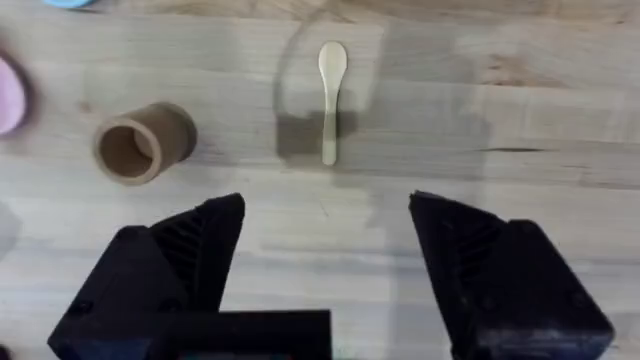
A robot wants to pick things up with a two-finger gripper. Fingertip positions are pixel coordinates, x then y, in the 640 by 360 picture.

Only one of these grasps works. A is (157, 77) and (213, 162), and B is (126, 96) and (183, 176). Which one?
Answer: B

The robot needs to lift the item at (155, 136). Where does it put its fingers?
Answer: [[121, 101], [171, 181]]

